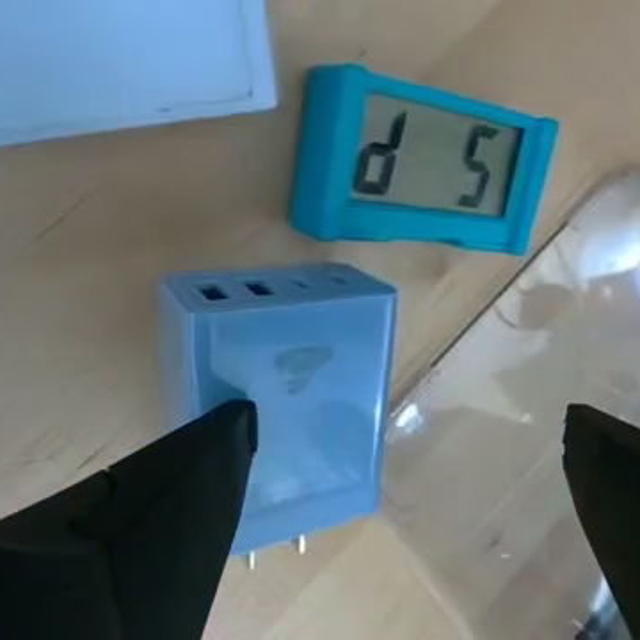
[request] If the pale blue charger block near x=283, y=400 and the teal digital clock swapped places, on which side of the pale blue charger block near x=283, y=400 would the teal digital clock then be in the image, left or right?
[reply] Left.
[request] In a left-right flipped copy of this picture, which side would the pale blue charger block near x=283, y=400 be on relative to the teal digital clock, right or left?
[reply] Right.
